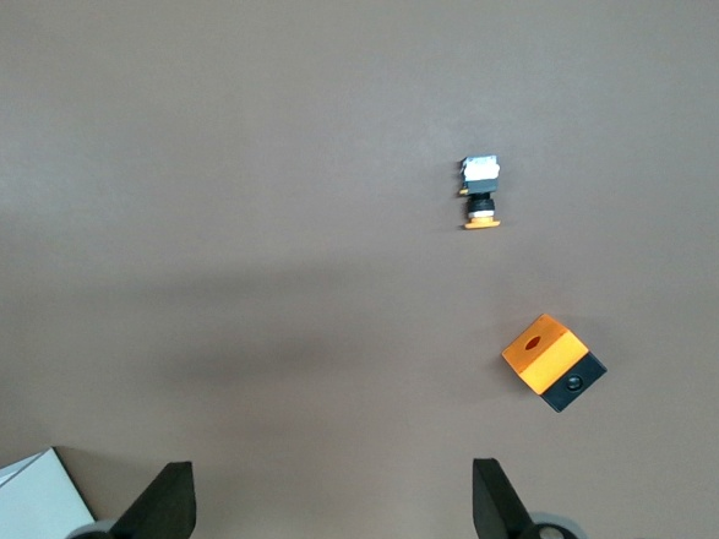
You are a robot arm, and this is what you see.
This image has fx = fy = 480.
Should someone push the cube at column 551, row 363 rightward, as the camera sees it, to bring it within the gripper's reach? no
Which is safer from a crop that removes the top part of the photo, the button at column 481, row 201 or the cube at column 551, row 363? the cube
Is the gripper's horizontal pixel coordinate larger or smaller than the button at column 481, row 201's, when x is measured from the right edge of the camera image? larger
